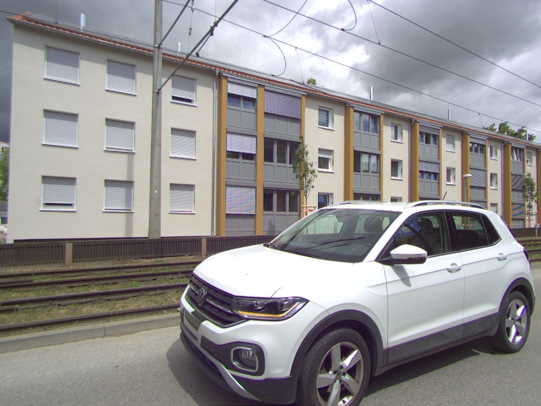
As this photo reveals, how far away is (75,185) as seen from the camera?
14.0 metres

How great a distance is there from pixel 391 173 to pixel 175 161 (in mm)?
16324

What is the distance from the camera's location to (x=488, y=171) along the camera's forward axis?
32010mm

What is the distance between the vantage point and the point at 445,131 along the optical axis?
28.5 m

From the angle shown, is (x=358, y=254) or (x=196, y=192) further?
(x=196, y=192)

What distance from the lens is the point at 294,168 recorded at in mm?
16863

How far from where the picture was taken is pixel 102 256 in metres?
9.50

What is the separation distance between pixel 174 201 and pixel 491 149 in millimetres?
30673

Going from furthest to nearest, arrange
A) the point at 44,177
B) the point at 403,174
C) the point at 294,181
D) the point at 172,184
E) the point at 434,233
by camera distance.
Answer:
the point at 403,174 > the point at 294,181 > the point at 172,184 > the point at 44,177 > the point at 434,233

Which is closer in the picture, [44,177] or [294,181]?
[44,177]

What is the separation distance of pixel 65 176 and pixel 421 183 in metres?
23.4

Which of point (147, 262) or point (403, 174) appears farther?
point (403, 174)

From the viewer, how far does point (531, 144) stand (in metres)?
35.5

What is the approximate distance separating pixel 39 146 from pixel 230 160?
8459mm

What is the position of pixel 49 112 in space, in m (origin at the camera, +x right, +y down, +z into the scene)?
(-9.33, -3.67, 13.66)

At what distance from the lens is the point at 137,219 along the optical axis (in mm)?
15243

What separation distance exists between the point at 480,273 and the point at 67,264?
31.5ft

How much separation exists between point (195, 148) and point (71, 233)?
683cm

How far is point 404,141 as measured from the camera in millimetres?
25530

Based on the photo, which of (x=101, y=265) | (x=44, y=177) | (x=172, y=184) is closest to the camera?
(x=101, y=265)

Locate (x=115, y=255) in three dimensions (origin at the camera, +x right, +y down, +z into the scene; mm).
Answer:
(-4596, 1498, 9650)

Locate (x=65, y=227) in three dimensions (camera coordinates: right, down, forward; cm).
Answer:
(-868, 101, 1370)

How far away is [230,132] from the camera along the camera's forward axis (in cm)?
1737
